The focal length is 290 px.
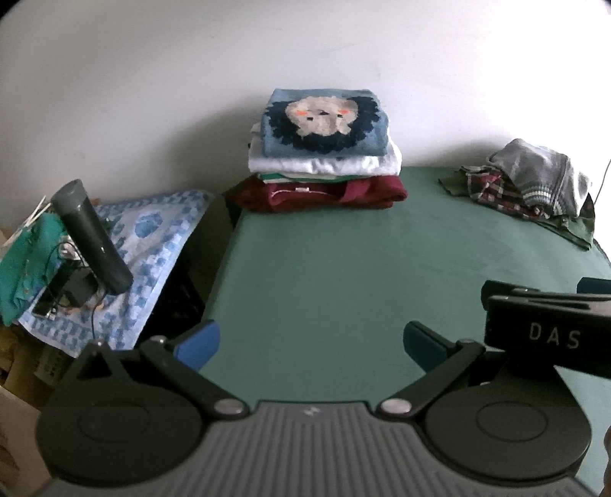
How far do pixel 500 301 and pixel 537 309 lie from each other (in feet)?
0.044

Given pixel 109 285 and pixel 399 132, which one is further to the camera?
pixel 399 132

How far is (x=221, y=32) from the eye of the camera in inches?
16.51

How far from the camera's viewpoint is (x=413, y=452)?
0.145 ft

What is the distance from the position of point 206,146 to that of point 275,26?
31.3 cm

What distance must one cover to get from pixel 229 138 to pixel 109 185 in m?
0.409

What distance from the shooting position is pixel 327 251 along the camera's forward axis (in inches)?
16.62

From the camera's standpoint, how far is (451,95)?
491 mm

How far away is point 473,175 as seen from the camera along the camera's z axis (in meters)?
0.511

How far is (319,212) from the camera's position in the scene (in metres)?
0.493

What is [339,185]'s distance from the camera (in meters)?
0.475

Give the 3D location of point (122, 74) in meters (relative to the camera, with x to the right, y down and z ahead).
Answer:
(-0.438, -0.416, 0.448)

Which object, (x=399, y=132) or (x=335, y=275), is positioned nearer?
(x=335, y=275)

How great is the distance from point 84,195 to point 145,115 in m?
0.331

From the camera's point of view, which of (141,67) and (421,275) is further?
(141,67)

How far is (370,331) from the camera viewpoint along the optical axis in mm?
320

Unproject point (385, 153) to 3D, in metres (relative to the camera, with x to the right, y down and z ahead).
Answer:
(0.112, -0.156, 0.415)

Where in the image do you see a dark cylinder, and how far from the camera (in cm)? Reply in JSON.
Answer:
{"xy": [92, 237], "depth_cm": 33.5}
